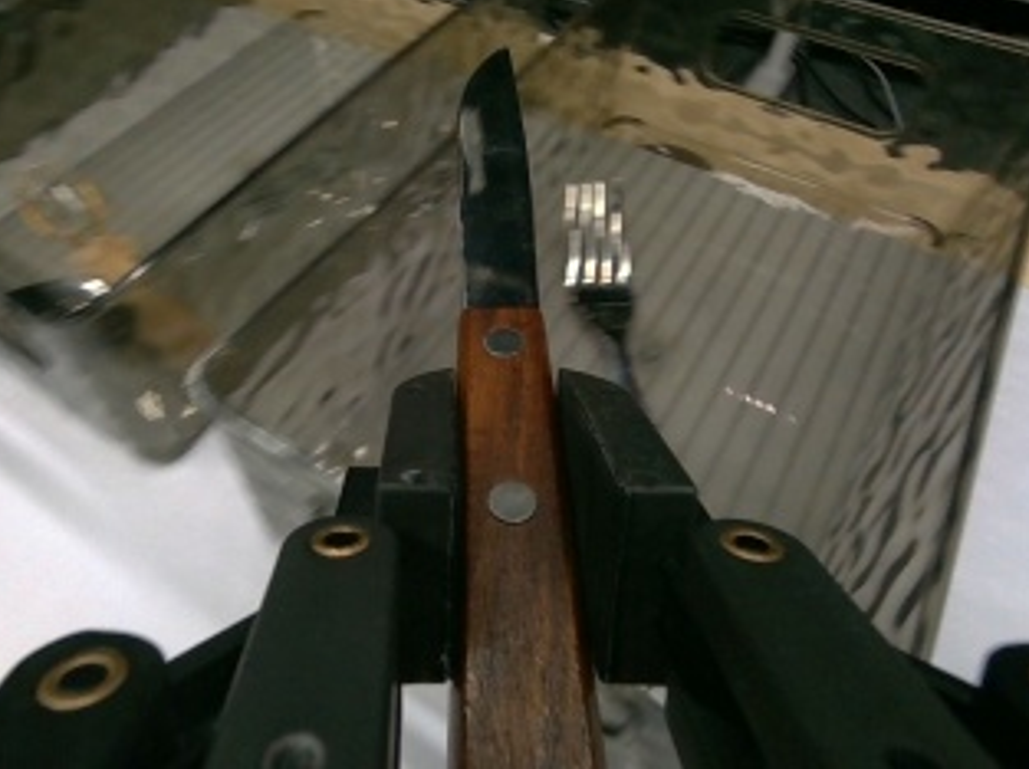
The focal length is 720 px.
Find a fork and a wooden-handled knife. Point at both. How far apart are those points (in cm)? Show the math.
Fork: pixel (596, 241), depth ≈ 29.1 cm
Wooden-handled knife: pixel (501, 389), depth ≈ 9.6 cm
Offset across the image ≈ 8.0 cm
Depth offset = 29.1 - 9.6 = 19.5 cm
Straight-line distance = √(offset across the image² + depth offset²) = √(8.0² + 19.5²) = 21.1 cm
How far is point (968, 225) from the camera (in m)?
0.259
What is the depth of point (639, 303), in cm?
27.3
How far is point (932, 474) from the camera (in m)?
0.167
